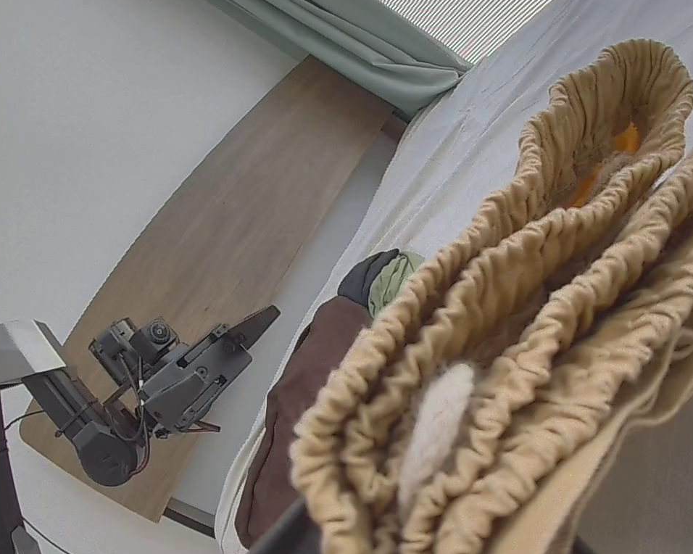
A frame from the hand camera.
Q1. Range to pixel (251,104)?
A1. About 118.5 cm.

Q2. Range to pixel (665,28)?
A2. About 28.0 cm.

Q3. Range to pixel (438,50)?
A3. About 108.9 cm.

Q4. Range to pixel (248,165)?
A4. About 110.6 cm.

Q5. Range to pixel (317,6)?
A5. About 108.6 cm.

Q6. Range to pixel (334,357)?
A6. About 53.3 cm.

